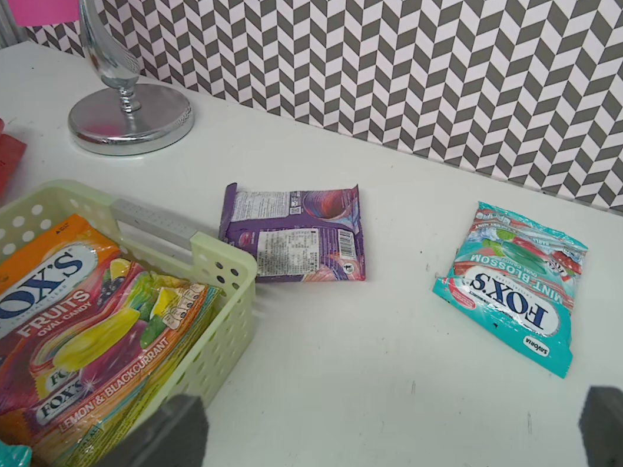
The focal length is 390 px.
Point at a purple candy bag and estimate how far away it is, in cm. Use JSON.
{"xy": [299, 229], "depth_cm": 42.5}
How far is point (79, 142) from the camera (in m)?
0.522
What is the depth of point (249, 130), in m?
0.606
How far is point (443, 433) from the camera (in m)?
0.321
